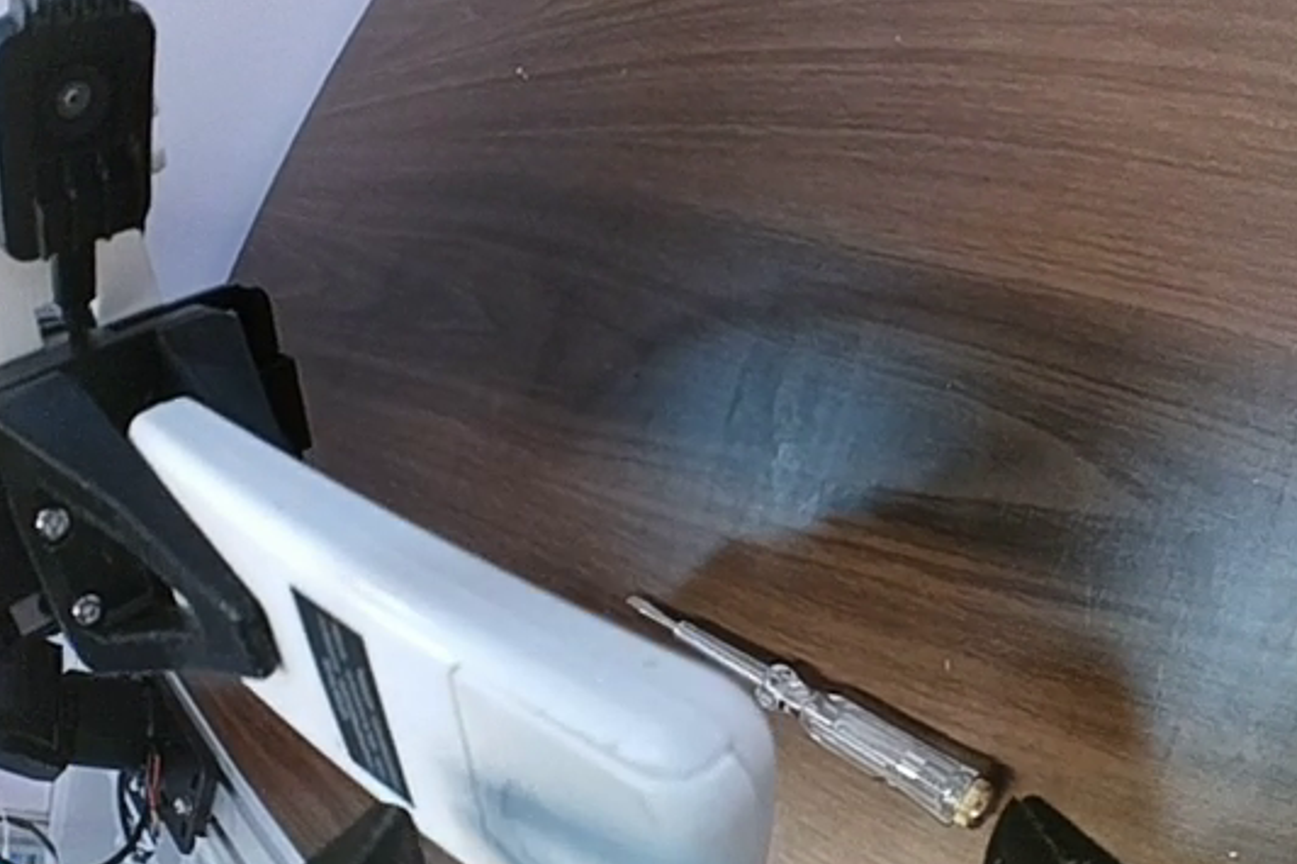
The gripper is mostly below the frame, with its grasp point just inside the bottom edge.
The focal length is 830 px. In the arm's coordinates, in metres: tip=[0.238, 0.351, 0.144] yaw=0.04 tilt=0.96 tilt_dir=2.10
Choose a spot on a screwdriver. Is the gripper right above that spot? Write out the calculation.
Screwdriver: at (942, 782)
Spot straight below the gripper: (706, 855)
Gap right in the image ≈ -0.009 m (measured in the arm's xy plane; from this camera angle, the point appears right of the landing spot)
Gap up in the image ≈ 0.001 m
Image right, in the arm's axes = (cos(yaw), sin(yaw)) = (cos(0.04), sin(0.04)) = (0.999, 0.040)
Image up, in the arm's axes = (-sin(yaw), cos(yaw)) = (-0.040, 0.999)
Move = gap right × image right + gap up × image up = -0.009 × (0.999, 0.040) + 0.001 × (-0.040, 0.999) = (-0.009, 0.001) m
Goal = tip + move = (0.238, 0.351) + (-0.009, 0.001) = (0.229, 0.352) m
Length of the move = √((-0.009)² + 0.001²) = 0.009 m
Lined up (within 0.02 m)? 0.009 < 0.02, so yes
